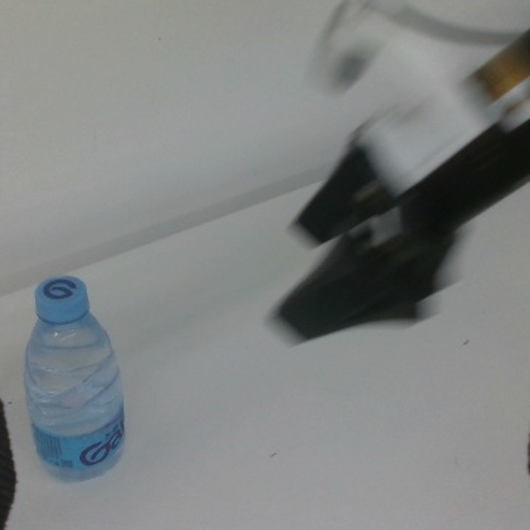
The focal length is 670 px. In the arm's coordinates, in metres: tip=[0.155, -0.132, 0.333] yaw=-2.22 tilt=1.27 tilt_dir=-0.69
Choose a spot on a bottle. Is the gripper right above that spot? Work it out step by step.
Bottle: at (71, 374)
Spot straight below the gripper: below the picture
Error right in the picture ≈ -0.087 m
Error up in the picture ≈ 0.222 m
Picture right, in the arm's axes = (cos(yaw), sin(yaw)) = (cos(-2.22), sin(-2.22)) = (-0.605, -0.797)
Picture up, in the arm's axes = (-sin(yaw), cos(yaw)) = (0.797, -0.605)
Move = error right · picture right + error up · picture up = -0.087 · (-0.605, -0.797) + 0.222 · (0.797, -0.605) = (0.230, -0.065) m
New position = tip + move = (0.155, -0.132) + (0.230, -0.065) = (0.385, -0.197) m
Distance to move = √(0.230² + (-0.065)²) = 0.239 m
Lined up (within 0.02 m)? 0.239 ≥ 0.02, so no
